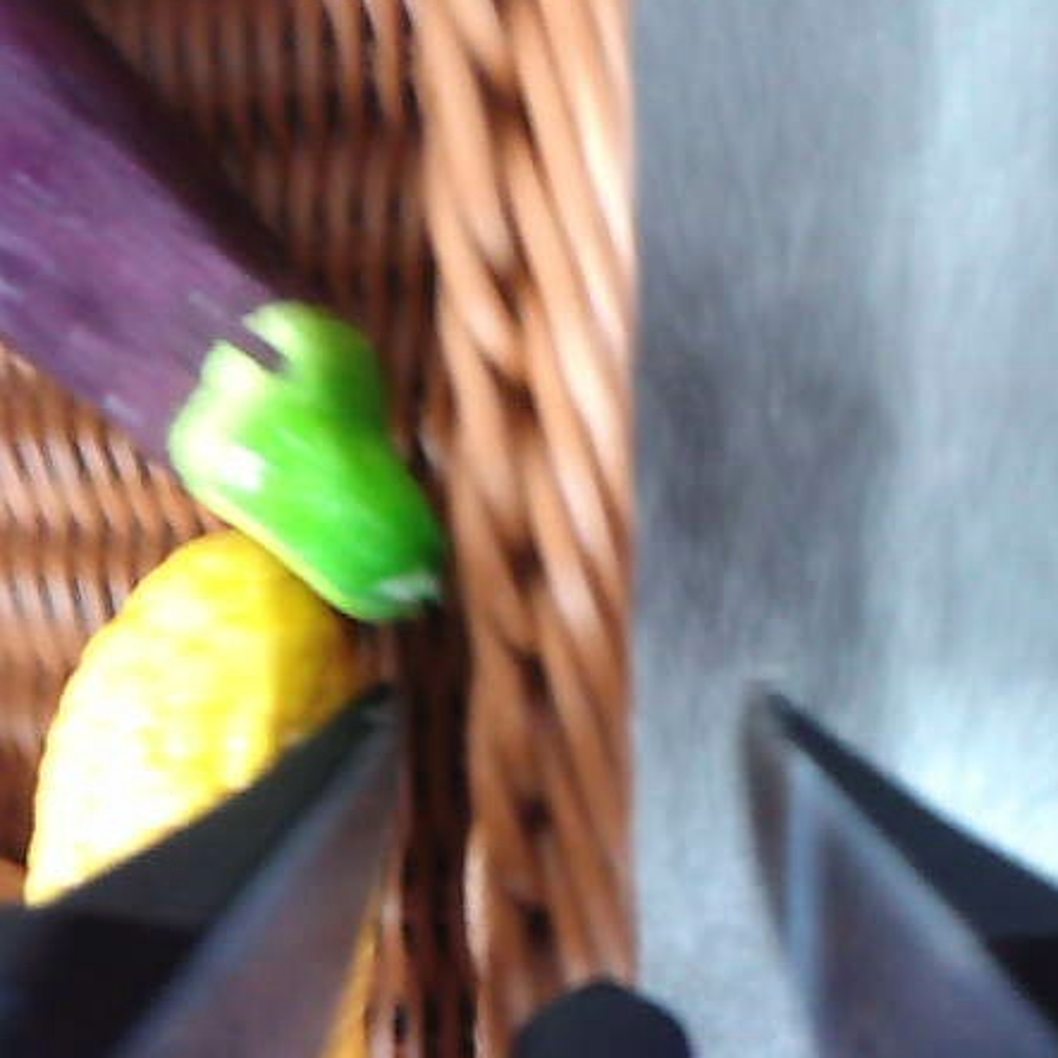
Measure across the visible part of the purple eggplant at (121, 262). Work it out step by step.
True span ≈ 3.1 cm
Opposite edges: (31, 360), (213, 165)
Span in pixels = √((213 − 31)² + (360 − 165)²) = 267 px
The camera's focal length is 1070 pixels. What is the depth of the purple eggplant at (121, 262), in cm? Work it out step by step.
Distance = focal length × true span ÷ span in pixels = 1070 × 3.1 ÷ 267 = 12.4 cm
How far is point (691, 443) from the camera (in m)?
0.148
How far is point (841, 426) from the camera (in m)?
0.141
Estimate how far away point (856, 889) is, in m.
0.093
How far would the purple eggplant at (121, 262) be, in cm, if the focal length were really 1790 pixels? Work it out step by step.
Distance = focal length × true span ÷ span in pixels = 1790 × 3.1 ÷ 267 = 20.8 cm
